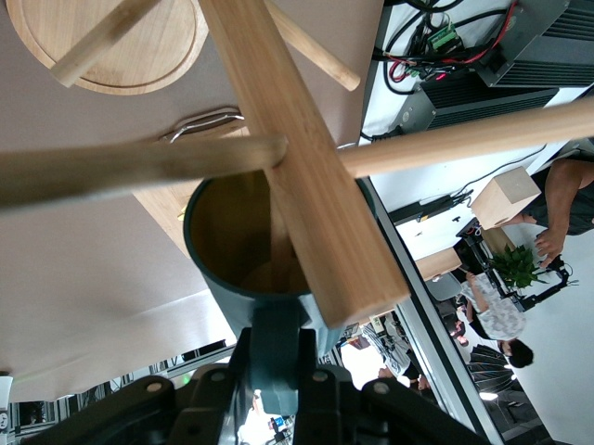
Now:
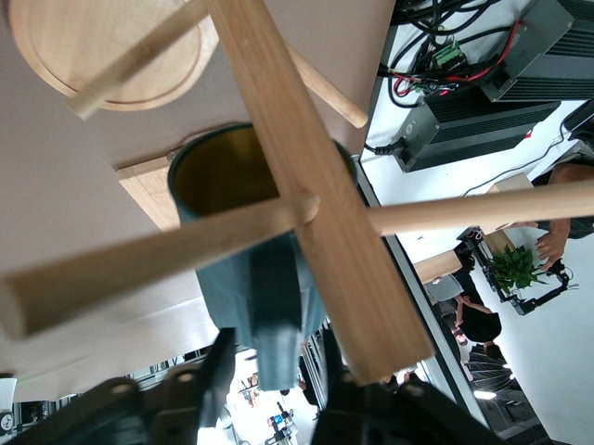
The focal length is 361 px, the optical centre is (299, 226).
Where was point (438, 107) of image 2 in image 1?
[435, 93]
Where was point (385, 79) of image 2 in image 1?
[380, 63]
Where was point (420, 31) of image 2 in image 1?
[415, 11]
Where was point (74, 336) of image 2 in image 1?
[70, 333]
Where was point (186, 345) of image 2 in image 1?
[184, 344]
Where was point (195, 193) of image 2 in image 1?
moved
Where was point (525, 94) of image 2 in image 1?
[522, 78]
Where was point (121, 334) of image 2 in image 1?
[118, 331]
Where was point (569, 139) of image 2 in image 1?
hidden
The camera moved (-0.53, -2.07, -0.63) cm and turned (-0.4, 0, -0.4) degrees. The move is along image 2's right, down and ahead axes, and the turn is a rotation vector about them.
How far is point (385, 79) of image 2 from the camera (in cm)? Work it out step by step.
Match in image 1: (380, 63)
Lens distortion: small
Without the rotation = (380, 63) rotated by (0.4, 0, 0.4) degrees = (381, 61)
Parallax in y = 61 − 79 = -18 px
Pixels from centre = 61 − 226 = -165 px
Depth = (focal length × move down − pixels from centre × move ahead) ÷ parallax = (361 × (-2.07) − (-165) × (-0.63)) ÷ (-18) = (-747.27 − 103.95) ÷ (-18) = -851.22 ÷ (-18) = 47.3 cm
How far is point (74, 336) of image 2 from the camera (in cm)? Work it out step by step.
Match in image 1: (70, 333)
Lens distortion: small
Without the rotation = (70, 333) rotated by (0.4, 0, 0.4) degrees = (70, 329)
Parallax in y = 329 − 336 = -7 px, too small to triangulate
Depth by eye ≈ 87.5 cm
